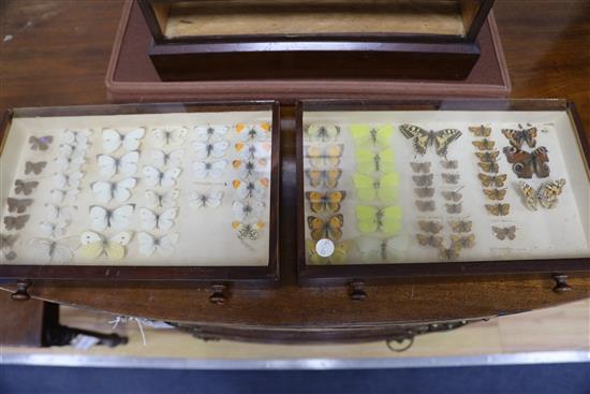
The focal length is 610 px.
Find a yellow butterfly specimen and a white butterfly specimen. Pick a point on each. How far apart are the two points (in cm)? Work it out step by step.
Yellow butterfly specimen: at (430, 139), depth ≈ 80.1 cm
White butterfly specimen: at (381, 248), depth ≈ 73.1 cm
Offset across the image ≈ 15.7 cm
Depth offset = 80.1 - 73.1 = 7.0 cm
Distance = √(offset across the image² + depth offset²) = √(15.7² + 7.0²) = 17.2 cm
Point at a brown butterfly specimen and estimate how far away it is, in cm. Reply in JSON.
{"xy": [528, 162], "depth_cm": 79.7}
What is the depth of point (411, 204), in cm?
76.6
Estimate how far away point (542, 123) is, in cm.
81.0
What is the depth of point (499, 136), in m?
0.81
